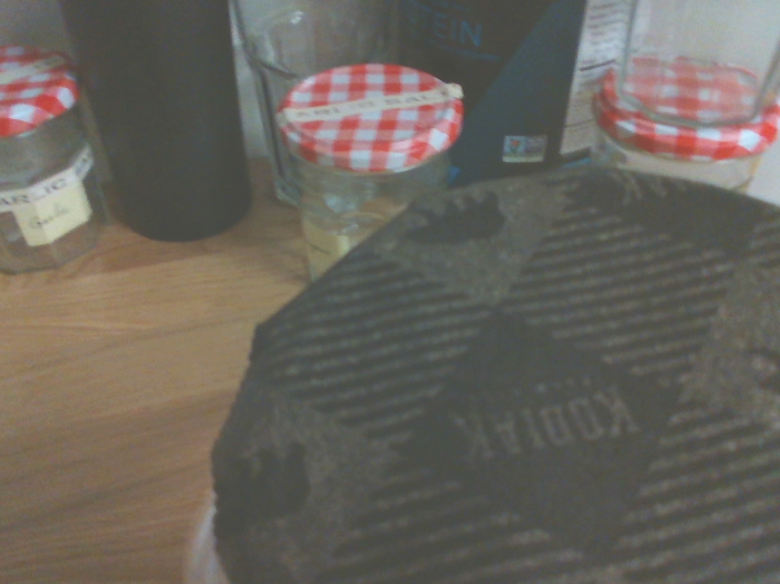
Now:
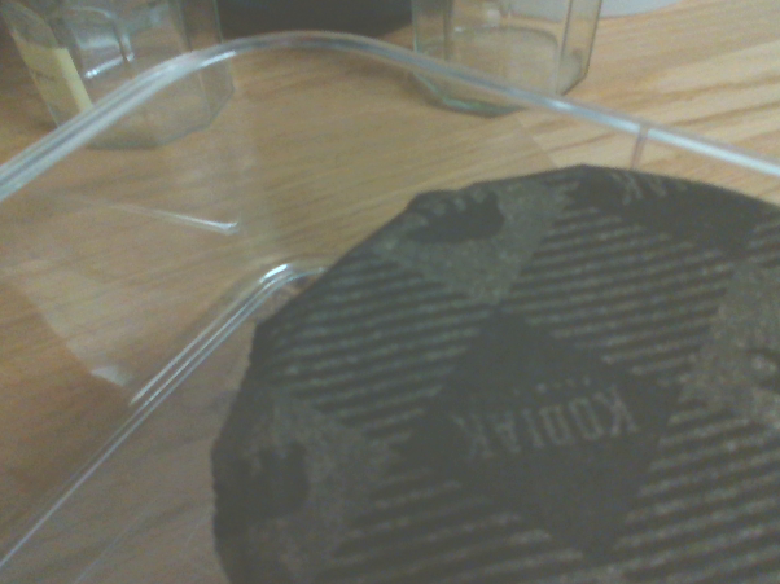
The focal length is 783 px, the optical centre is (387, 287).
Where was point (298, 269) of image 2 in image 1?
hidden
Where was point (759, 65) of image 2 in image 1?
out of view
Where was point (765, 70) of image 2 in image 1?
out of view
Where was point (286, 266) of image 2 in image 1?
hidden
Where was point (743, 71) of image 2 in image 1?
out of view
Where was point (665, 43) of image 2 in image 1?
out of view
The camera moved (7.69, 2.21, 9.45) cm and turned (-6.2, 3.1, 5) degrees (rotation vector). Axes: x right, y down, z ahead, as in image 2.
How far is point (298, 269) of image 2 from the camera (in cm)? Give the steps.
In image 1: hidden, so can't triangulate
Estimated depth: about 22.9 cm
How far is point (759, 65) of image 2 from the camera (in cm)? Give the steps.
In image 1: out of view, so can't triangulate
Estimated depth: about 28.7 cm
